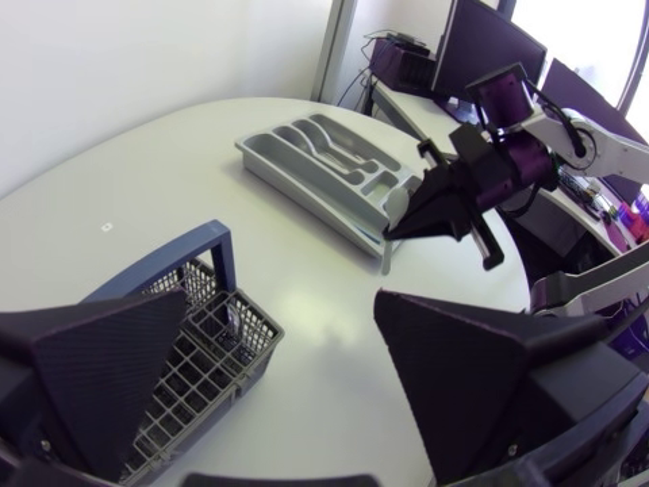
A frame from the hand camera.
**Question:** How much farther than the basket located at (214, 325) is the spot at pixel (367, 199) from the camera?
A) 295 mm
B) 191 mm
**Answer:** A

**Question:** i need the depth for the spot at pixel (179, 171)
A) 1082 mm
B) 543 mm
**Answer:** B

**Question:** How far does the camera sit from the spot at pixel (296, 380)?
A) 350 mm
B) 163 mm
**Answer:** A

